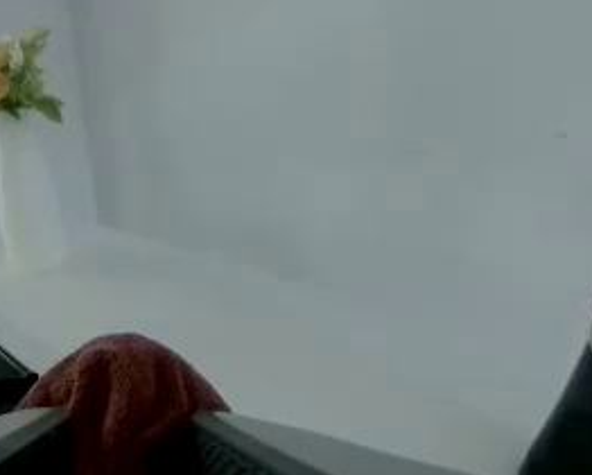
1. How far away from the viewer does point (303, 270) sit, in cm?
96.6
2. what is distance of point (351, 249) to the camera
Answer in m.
0.889
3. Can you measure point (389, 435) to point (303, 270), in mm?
732
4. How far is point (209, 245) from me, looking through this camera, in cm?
109.7
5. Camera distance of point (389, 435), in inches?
9.3
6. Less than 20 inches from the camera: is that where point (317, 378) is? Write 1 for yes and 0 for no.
1
